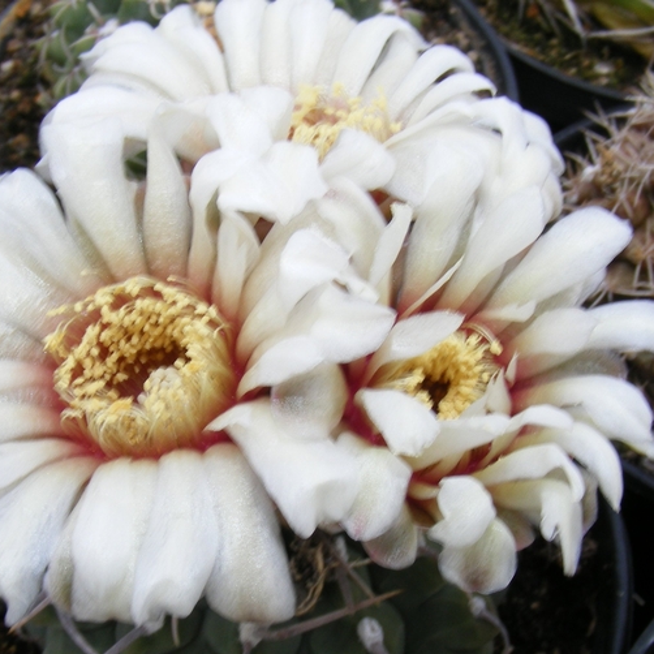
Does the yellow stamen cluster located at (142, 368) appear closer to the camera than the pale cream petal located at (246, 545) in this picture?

Nope.

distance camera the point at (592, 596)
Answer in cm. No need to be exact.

19

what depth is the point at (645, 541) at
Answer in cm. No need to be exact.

22

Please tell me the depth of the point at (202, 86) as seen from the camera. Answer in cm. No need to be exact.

16

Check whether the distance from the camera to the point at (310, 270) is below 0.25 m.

Yep.

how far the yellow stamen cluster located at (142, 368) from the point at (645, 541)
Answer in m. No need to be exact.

0.10

